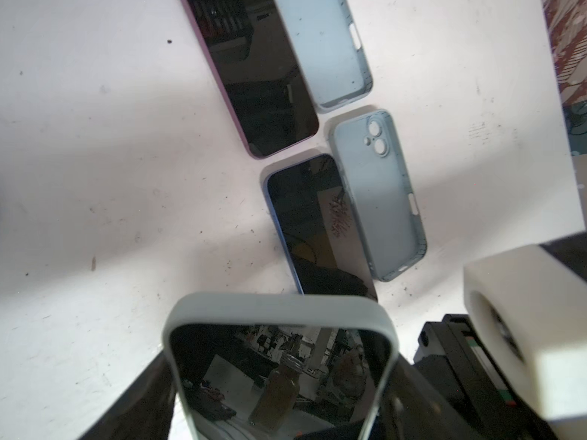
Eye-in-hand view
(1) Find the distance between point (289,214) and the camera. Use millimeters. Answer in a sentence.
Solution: From the viewpoint of this photo, point (289,214) is 205 millimeters away.
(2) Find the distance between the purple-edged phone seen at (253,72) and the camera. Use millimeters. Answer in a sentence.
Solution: From the viewpoint of this photo, the purple-edged phone seen at (253,72) is 194 millimeters away.
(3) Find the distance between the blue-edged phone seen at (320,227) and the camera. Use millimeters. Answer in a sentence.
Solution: From the viewpoint of this photo, the blue-edged phone seen at (320,227) is 219 millimeters away.
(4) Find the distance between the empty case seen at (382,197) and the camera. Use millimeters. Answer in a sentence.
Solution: From the viewpoint of this photo, the empty case seen at (382,197) is 260 millimeters away.
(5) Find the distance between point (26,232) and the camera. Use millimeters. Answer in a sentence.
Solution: From the viewpoint of this photo, point (26,232) is 137 millimeters away.
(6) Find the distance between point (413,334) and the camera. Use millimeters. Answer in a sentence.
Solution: From the viewpoint of this photo, point (413,334) is 277 millimeters away.
